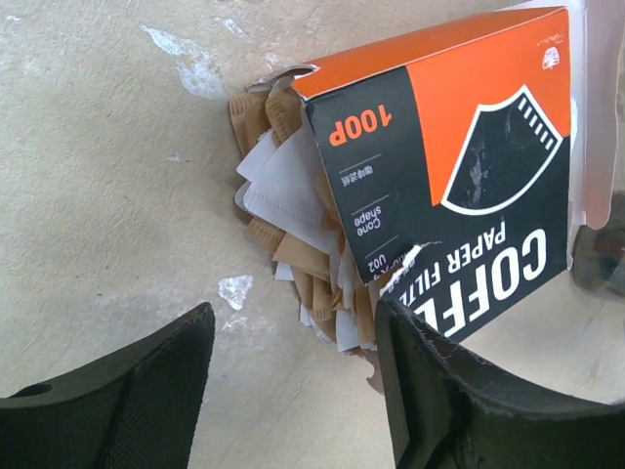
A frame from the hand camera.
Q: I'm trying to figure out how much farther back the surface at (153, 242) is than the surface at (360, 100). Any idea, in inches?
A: Approximately 1.5 in.
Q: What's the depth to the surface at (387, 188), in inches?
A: 5.9 in.
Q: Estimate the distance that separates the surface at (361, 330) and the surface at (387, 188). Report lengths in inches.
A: Estimated: 2.6 in.
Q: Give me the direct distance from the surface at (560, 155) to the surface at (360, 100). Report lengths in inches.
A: Somewhere around 4.6 in.
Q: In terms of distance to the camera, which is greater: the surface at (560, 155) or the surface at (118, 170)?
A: The surface at (560, 155), it's more distant.
